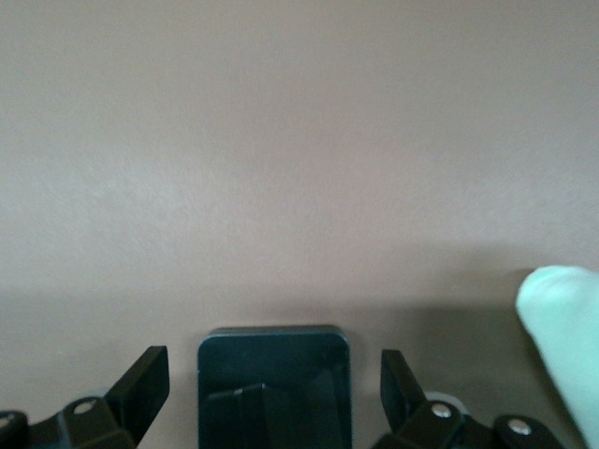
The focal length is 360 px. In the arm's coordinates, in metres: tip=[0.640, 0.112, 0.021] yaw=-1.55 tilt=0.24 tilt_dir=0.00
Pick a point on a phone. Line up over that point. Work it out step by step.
Phone: pixel (273, 374)
Going straight down, the gripper lands at: (279, 349)
Offset right in the image ≈ -0.002 m
Offset up in the image ≈ -0.012 m
Image right, in the arm's axes = (cos(yaw), sin(yaw)) = (cos(-1.55), sin(-1.55)) = (0.021, -1.000)
Image up, in the arm's axes = (-sin(yaw), cos(yaw)) = (1.000, 0.021)
Move = offset right × image right + offset up × image up = -0.002 × (0.021, -1.000) + (-0.012) × (1.000, 0.021) = (-0.012, 0.002) m
Target = tip + move = (0.640, 0.112) + (-0.012, 0.002) = (0.628, 0.114) m
Length of the move = √((-0.012)² + 0.002²) = 0.012 m
Lined up already (within 0.02 m)? 0.012 < 0.02, so yes
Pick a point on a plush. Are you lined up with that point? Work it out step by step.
Plush: pixel (562, 326)
Going straight down, the gripper lands at: (279, 349)
Offset right in the image ≈ 0.122 m
Offset up in the image ≈ 0.012 m
Image right, in the arm's axes = (cos(yaw), sin(yaw)) = (cos(-1.55), sin(-1.55)) = (0.021, -1.000)
Image up, in the arm's axes = (-sin(yaw), cos(yaw)) = (1.000, 0.021)
Move = offset right × image right + offset up × image up = 0.122 × (0.021, -1.000) + 0.012 × (1.000, 0.021) = (0.015, -0.122) m
Target = tip + move = (0.640, 0.112) + (0.015, -0.122) = (0.655, -0.010) m
Length of the move = √(0.015² + (-0.122)²) = 0.123 m
Lined up (within 0.02 m)? 0.123 ≥ 0.02, so no
